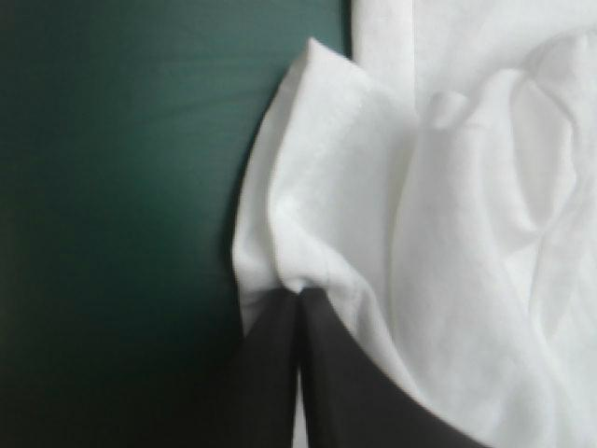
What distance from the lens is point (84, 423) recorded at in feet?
0.37

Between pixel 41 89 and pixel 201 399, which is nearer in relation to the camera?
pixel 201 399

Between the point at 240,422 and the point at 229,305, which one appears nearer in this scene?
the point at 240,422

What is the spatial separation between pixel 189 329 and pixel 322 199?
4.9 cm

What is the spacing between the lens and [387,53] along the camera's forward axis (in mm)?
136

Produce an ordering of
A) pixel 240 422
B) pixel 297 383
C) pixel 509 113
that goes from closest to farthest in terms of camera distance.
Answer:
pixel 240 422, pixel 297 383, pixel 509 113

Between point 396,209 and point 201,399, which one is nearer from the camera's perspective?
point 201,399

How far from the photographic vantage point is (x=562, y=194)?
5.81 inches

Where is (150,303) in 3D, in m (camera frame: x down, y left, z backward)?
(0.026, 0.036, -0.116)

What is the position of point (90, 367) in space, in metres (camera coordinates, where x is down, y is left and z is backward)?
(0.040, 0.049, -0.112)

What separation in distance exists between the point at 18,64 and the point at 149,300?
6.4 cm

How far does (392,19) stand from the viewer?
137mm

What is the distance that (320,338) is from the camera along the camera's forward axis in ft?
0.30

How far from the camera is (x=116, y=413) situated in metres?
0.11

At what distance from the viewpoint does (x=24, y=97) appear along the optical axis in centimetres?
11.0

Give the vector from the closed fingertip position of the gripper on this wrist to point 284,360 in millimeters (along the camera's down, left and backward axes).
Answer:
(-3, 3, 37)

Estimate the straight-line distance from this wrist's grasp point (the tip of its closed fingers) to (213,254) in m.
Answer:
0.03

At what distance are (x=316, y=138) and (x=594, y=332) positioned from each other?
0.12 m

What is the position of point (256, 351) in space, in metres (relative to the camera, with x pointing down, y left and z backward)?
(0.028, 0.007, -0.086)

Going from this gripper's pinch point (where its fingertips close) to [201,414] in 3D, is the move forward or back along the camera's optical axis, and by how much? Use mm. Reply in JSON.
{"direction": "back", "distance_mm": 54}

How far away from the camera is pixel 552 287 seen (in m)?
0.15

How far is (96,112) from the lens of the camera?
114mm

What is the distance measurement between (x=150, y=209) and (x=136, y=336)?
32 millimetres

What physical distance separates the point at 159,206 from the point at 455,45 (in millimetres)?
102

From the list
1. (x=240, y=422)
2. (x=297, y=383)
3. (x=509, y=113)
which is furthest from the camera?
(x=509, y=113)

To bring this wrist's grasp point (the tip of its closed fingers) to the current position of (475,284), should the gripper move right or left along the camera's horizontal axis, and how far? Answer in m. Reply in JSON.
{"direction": "right", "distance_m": 0.051}
